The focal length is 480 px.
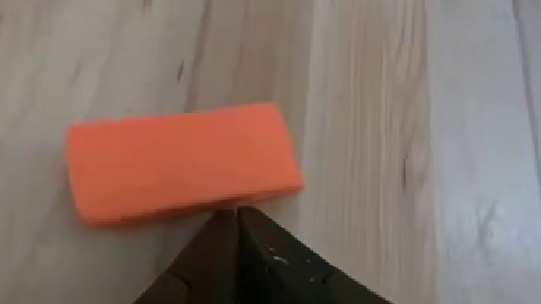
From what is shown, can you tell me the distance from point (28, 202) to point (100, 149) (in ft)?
0.064

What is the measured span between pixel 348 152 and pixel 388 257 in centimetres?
2.9

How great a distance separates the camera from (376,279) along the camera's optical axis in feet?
0.401

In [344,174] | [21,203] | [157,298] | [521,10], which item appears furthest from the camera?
[521,10]

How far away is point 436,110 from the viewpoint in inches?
5.91

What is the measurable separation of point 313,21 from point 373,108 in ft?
0.102

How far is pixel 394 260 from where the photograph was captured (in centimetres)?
12.6

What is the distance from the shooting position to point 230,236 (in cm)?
8.9

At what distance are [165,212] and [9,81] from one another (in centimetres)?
4.8

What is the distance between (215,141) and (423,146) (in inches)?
2.58

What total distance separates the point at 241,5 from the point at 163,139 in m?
0.052

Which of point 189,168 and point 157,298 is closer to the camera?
point 157,298

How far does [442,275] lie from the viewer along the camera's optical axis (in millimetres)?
131

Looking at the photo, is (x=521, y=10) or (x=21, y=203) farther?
(x=521, y=10)

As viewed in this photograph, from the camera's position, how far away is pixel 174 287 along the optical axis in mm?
67

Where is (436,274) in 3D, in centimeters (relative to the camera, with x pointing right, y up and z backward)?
(4.2, -3.2, -13.1)

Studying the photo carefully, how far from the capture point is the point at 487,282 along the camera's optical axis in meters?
0.136

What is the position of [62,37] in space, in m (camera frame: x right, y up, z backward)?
(-0.052, 0.029, -0.111)

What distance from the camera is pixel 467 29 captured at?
16.8 cm

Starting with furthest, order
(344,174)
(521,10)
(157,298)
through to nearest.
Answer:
1. (521,10)
2. (344,174)
3. (157,298)

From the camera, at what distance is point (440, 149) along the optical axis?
0.146 m

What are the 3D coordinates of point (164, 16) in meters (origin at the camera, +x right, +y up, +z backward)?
(-0.029, 0.037, -0.125)

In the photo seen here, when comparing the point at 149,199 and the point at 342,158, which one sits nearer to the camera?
the point at 149,199
